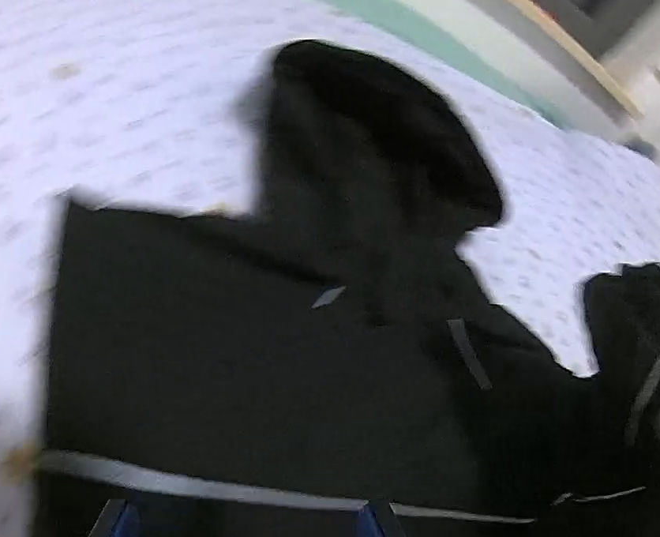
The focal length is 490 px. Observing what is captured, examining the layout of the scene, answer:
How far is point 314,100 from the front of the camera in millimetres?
463

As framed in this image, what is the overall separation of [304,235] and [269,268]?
45 millimetres

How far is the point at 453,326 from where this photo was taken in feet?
1.39

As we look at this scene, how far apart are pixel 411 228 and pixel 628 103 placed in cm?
81.2

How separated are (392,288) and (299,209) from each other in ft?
0.33

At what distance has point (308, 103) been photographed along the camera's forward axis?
453 mm

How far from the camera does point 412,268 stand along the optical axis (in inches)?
16.94

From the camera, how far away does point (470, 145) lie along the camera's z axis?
1.693 ft

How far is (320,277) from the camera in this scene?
0.36 metres

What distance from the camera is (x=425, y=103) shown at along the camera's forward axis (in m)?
0.49

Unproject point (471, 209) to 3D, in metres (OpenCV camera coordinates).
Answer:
(0.157, -0.070, 0.526)

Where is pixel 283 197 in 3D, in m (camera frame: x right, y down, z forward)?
(-0.036, -0.059, 0.396)

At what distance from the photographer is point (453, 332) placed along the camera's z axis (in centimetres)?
42.0

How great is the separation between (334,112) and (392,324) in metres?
0.23
